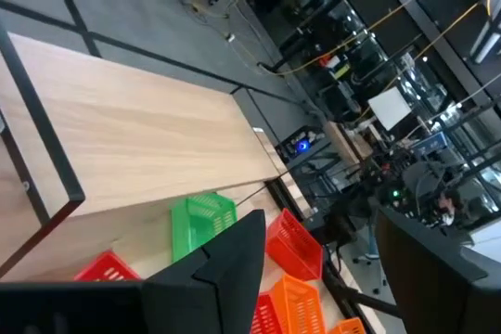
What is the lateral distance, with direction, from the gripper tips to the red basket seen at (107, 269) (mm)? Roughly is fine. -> left: 220
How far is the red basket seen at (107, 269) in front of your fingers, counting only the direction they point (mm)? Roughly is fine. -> 181
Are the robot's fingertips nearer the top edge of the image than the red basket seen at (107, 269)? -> yes
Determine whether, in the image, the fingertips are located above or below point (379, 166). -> below
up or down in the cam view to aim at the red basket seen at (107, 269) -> down
